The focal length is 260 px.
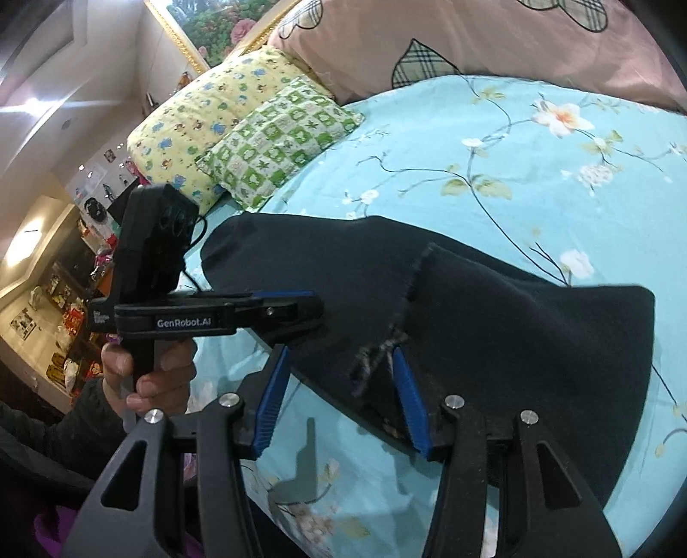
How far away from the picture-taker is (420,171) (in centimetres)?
31.7

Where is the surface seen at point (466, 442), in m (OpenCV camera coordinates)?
(0.034, 0.044, 0.057)

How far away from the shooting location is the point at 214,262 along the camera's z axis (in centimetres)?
37.0

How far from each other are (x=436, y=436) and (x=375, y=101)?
0.65 meters

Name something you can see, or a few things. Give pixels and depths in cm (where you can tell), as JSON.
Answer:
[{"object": "turquoise floral bedsheet", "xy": [536, 163], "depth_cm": 22.4}, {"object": "pink quilt", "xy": [472, 34]}, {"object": "green checked pillow", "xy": [275, 142], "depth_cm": 50.7}, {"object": "yellow pillow", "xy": [206, 115], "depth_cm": 50.6}]

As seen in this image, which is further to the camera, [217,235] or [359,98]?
[359,98]

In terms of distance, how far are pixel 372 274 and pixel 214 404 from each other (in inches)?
6.88

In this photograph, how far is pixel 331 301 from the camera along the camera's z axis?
230mm

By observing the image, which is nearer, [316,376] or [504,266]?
[504,266]

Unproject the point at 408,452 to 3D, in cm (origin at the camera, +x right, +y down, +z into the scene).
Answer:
(4.1, 10.3, 13.2)

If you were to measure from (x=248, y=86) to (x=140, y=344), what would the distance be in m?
0.69

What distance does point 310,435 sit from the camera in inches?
6.74

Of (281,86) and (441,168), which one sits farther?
(281,86)

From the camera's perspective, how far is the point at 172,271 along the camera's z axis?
0.596ft

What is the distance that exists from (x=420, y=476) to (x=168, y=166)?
705 millimetres

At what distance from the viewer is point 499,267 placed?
154 millimetres

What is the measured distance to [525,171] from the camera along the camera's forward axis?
8.90 inches

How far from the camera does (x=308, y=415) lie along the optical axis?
7.16 inches
